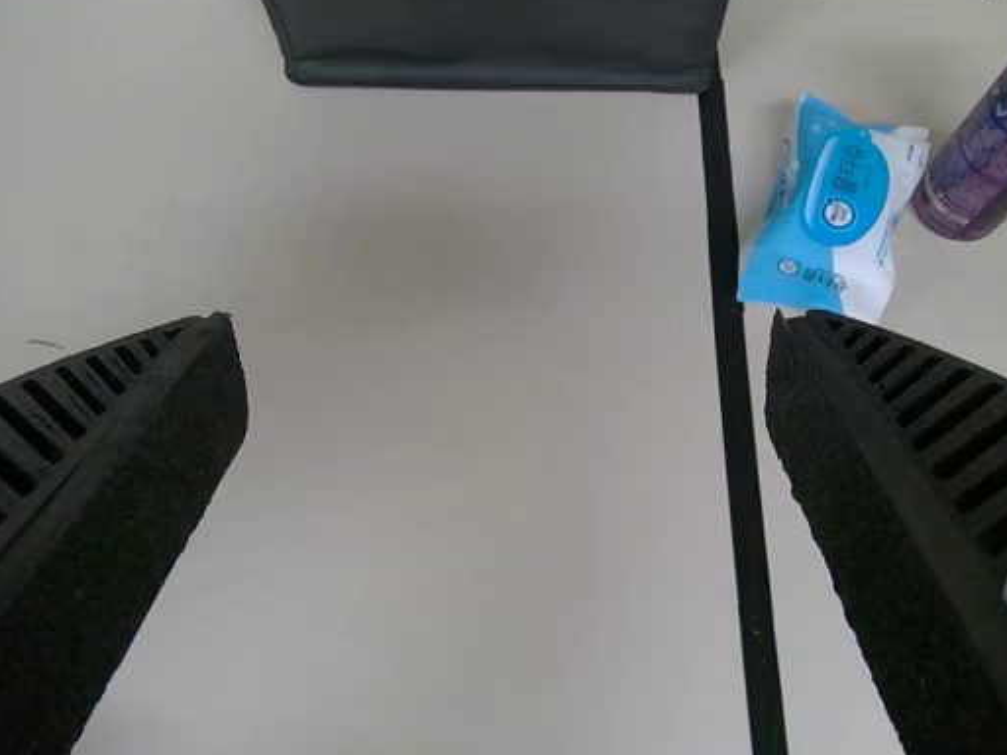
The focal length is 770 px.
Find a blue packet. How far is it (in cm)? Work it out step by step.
Location: (847, 179)
Edges: (772, 197), (893, 232)
Apparent span = sqrt((893 - 772)**2 + (232 - 197)**2) = 126 px
True span ~ 7.2 cm
Distance = focal length * true span / apparent span = 770 * 7.2 / 126 = 44.0 cm
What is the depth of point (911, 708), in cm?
7.2
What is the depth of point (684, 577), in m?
0.403
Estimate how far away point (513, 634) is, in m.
0.391
